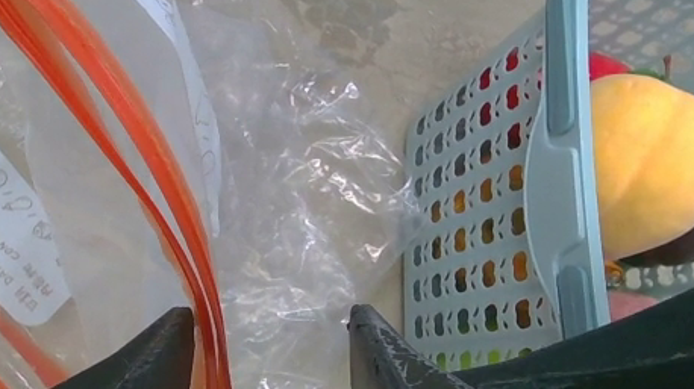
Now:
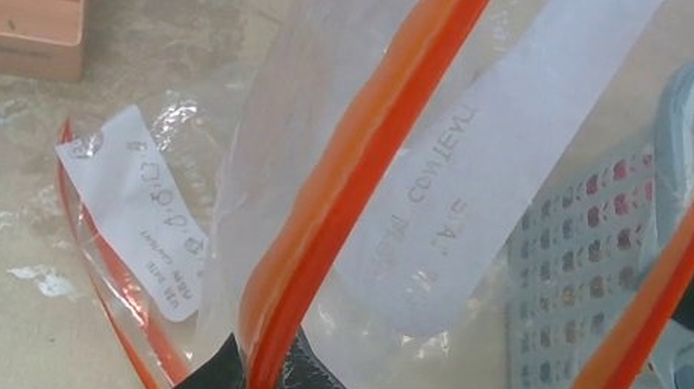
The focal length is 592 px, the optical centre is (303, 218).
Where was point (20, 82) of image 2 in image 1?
out of view
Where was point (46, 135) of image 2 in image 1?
out of view
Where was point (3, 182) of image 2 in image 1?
out of view
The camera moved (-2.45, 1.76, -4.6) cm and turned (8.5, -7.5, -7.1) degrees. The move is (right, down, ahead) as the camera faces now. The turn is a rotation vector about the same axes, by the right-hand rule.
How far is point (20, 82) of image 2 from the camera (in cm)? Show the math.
In image 1: out of view, so can't triangulate
Depth by eye ≈ 36.0 cm
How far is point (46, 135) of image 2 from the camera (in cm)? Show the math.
In image 1: out of view, so can't triangulate
Depth by eye ≈ 35.6 cm
